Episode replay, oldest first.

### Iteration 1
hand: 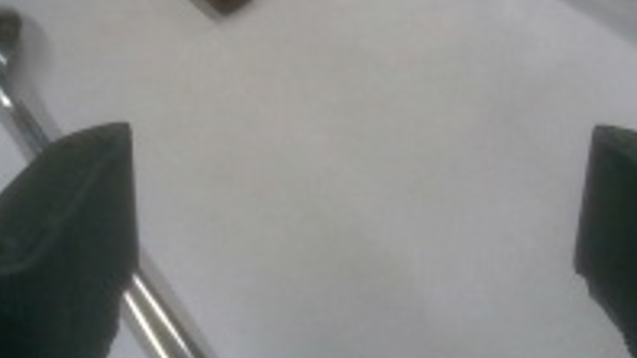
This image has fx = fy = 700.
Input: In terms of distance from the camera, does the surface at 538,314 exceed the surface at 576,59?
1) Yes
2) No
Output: 2)
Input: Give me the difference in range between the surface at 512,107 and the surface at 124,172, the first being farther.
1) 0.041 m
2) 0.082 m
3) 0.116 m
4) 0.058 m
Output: 3)
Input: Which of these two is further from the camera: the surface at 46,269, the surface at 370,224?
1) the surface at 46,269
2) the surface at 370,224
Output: 2)
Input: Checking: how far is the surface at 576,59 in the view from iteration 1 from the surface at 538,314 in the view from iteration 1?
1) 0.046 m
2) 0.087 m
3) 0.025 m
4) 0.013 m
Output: 2)

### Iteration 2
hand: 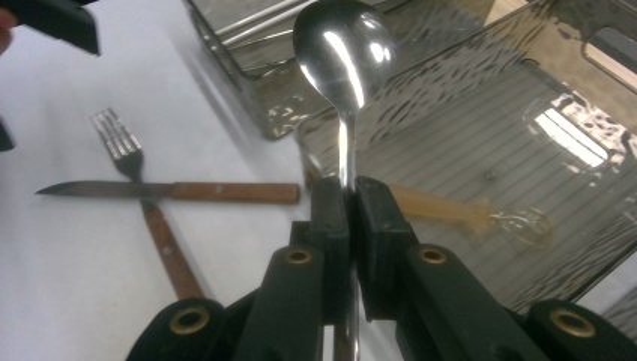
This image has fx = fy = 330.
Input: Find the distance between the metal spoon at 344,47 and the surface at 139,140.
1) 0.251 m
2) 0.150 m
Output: 1)
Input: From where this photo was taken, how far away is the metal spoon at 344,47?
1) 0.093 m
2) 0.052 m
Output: 1)
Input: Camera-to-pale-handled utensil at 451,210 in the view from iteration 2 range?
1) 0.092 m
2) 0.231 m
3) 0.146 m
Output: 2)
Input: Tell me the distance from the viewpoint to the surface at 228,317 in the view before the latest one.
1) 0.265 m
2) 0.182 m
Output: 2)

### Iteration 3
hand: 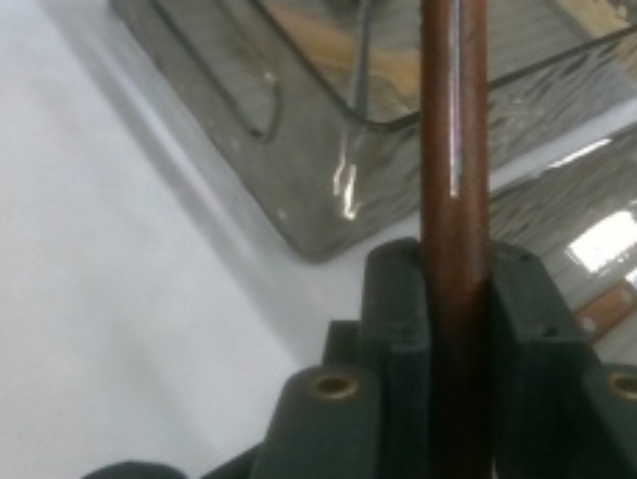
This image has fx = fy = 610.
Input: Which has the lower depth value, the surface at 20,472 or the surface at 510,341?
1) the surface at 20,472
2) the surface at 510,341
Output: 2)
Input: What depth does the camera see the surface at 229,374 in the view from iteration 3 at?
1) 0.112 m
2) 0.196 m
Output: 2)
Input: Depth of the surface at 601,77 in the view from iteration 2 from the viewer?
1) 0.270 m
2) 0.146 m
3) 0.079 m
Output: 1)
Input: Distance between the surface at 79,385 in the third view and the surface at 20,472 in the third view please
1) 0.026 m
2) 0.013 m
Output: 1)
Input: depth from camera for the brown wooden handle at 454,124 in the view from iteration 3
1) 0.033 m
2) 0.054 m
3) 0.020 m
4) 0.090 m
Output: 4)
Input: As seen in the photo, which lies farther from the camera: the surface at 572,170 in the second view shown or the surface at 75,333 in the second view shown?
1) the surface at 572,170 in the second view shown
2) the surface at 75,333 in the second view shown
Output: 1)
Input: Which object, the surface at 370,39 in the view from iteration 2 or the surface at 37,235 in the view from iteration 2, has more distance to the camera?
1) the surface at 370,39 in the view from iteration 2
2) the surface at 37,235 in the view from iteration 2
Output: 2)
